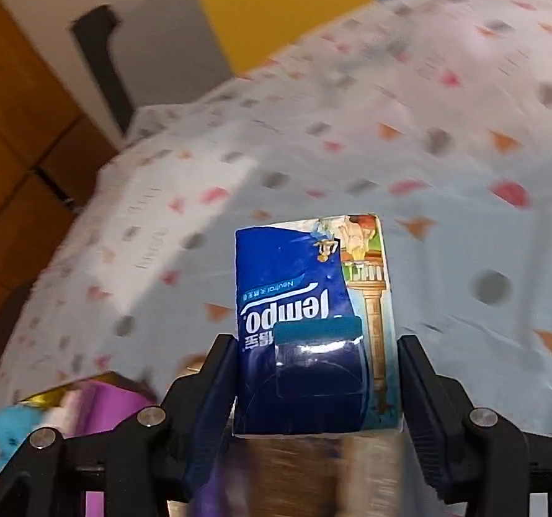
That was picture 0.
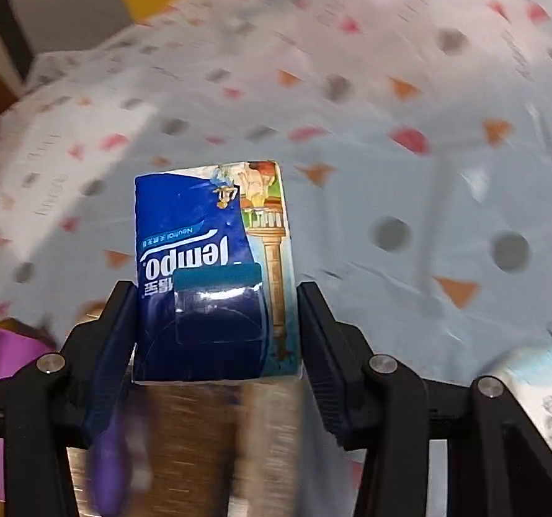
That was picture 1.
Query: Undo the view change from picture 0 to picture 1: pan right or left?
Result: left
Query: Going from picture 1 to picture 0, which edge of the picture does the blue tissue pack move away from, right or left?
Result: left
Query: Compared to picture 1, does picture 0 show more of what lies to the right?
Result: no
